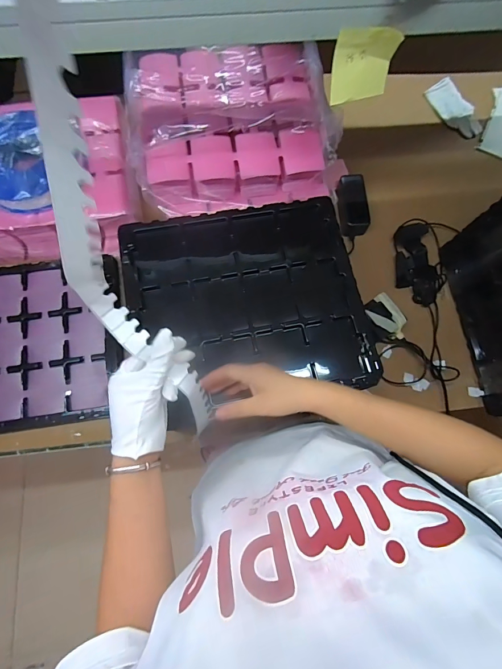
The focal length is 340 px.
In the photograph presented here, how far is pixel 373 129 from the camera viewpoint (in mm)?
946

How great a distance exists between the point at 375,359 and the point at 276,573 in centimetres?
36.0

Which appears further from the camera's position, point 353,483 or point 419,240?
point 419,240

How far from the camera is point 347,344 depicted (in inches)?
21.23

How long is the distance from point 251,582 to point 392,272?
68.2cm

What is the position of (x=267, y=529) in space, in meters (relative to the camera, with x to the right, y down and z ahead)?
(0.012, 0.151, 0.261)

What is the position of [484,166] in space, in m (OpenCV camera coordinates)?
(0.574, -0.413, 0.832)

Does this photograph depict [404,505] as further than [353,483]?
No

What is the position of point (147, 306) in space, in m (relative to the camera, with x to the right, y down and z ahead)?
(-0.165, -0.045, 0.540)

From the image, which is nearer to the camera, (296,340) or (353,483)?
(353,483)

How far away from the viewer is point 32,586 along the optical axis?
48.31 inches

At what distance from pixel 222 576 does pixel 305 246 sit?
0.483 meters

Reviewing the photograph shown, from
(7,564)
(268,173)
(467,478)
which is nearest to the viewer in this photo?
(467,478)

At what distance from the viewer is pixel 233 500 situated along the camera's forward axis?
0.327 meters

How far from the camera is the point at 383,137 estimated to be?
0.949 m

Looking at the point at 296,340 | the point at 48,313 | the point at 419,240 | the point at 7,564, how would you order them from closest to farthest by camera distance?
the point at 296,340, the point at 48,313, the point at 419,240, the point at 7,564

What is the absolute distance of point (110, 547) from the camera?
365 millimetres

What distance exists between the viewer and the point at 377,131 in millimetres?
945

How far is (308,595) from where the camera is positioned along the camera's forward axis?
217 millimetres

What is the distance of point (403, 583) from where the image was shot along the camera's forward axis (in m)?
0.208

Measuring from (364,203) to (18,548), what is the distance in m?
1.602

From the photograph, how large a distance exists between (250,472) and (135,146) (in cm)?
56.6

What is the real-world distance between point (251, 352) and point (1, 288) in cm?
54.9
